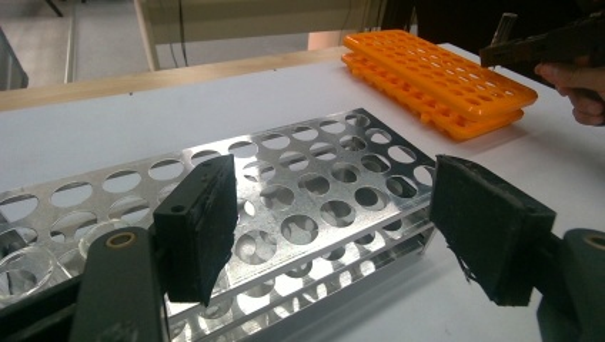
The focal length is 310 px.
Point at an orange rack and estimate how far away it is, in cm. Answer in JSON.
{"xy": [463, 99], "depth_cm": 33.4}
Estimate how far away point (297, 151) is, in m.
0.198
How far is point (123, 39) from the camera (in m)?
2.328
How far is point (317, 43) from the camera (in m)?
2.099
